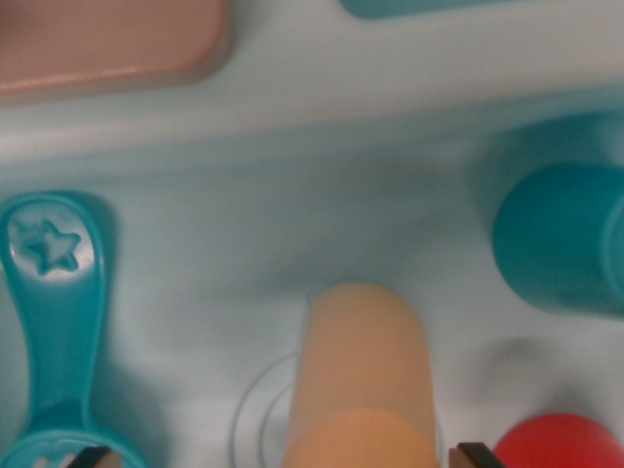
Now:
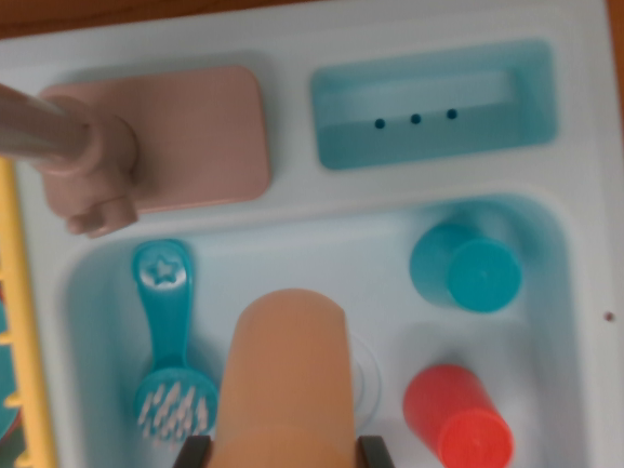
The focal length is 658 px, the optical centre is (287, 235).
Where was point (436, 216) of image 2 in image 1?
[541, 149]
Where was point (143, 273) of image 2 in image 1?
[17, 252]
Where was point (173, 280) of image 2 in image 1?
[73, 266]
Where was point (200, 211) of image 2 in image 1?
[76, 106]
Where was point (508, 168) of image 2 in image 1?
out of view
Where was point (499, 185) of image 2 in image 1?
out of view
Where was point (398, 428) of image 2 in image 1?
out of view
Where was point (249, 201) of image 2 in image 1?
[185, 86]
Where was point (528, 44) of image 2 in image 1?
out of view
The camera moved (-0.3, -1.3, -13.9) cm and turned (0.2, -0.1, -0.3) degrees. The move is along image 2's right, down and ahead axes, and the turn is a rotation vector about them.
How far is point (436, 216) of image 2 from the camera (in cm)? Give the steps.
Same point in image 1: (541, 149)
Lens distortion: small
Without the rotation = (541, 149) rotated by (-0.2, 0.1, 0.3) degrees = (543, 153)
Parallax in x = 543 - 436 = 107 px
Pixels from centre = 543 - 287 = 256 px
Depth = (focal length * move right - pixels from centre * move ahead) / parallax = (658 * (-0.3) - 256 * (-13.9)) / 107 = (-197.4 - (-3558.4)) / 107 = 3361 / 107 = 31.4 cm
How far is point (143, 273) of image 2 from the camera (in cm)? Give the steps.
Same point in image 1: (17, 252)
Lens distortion: small
Without the rotation = (17, 252) rotated by (-0.2, 0.1, 0.3) degrees = (18, 253)
Parallax in x = 18 - 143 = -125 px
Pixels from centre = 18 - 287 = -269 px
Depth = (focal length * move right - pixels from centre * move ahead) / parallax = (658 * (-0.3) - (-269) * (-13.9)) / (-125) = (-197.4 - 3739.1) / (-125) = -3936.5 / (-125) = 31.5 cm
